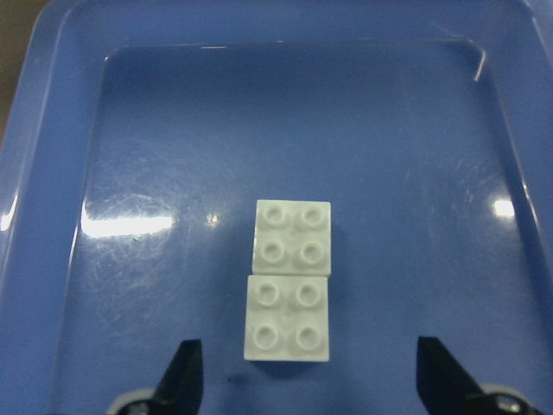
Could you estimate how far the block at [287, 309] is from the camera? 15.6 centimetres from the camera.
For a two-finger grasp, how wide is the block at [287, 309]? roughly 3.1 centimetres
